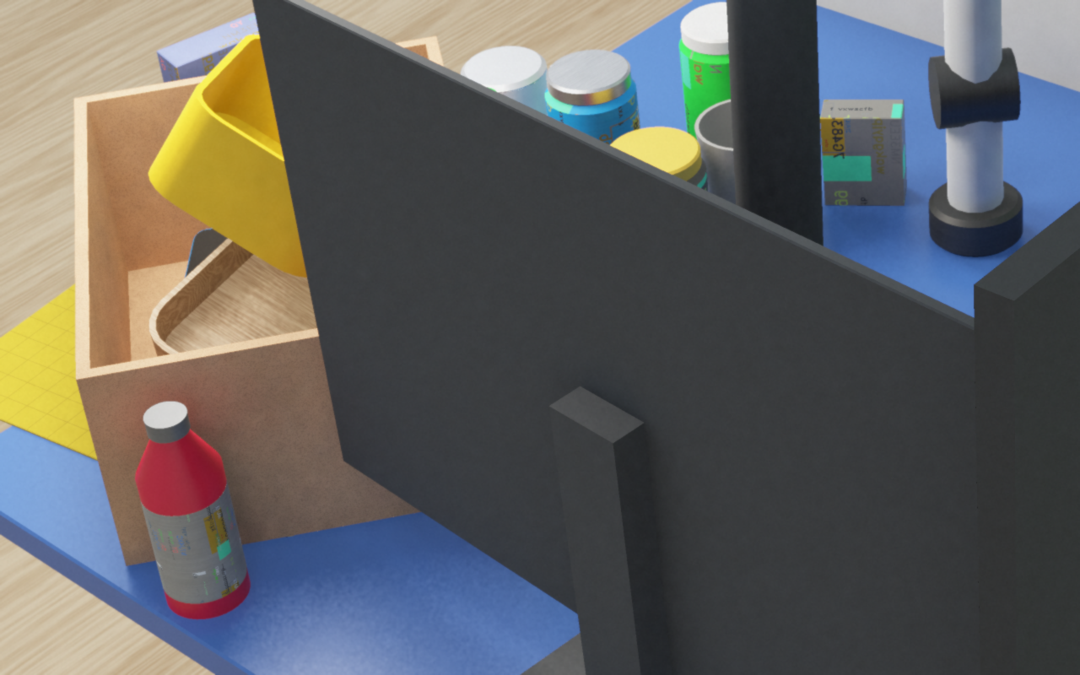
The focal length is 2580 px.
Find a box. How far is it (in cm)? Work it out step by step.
Pixel: (864, 152)
Endpoints: (863, 99), (863, 205)
Apparent size = 205 - 99 = 106 px
True size: about 9.1 cm
Distance = focal length * true size / apparent size = 2580 * 9.1 / 106 = 221.5 cm
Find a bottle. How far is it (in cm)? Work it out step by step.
Pixel: (190, 517)
Endpoints: (146, 520), (230, 499)
Apparent size = sqrt((230 - 146)^2 + (520 - 499)^2) = 87 px
True size: about 5.9 cm
Distance = focal length * true size / apparent size = 2580 * 5.9 / 87 = 175.0 cm
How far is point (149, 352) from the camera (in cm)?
209.2
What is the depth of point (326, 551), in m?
1.869
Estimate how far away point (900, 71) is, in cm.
233.1
